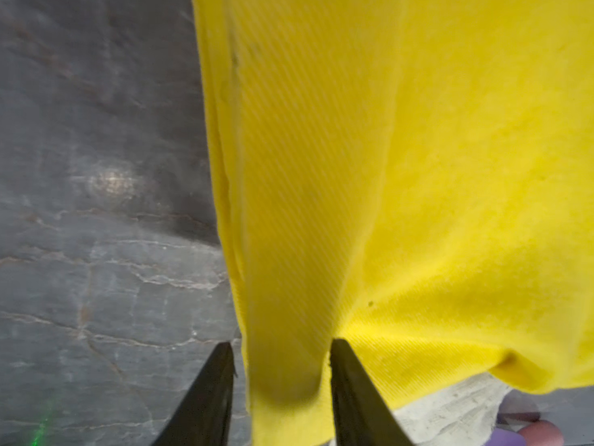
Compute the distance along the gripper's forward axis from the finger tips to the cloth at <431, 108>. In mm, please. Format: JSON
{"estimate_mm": 31}
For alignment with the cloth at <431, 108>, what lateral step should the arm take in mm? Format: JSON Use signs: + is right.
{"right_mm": 52}
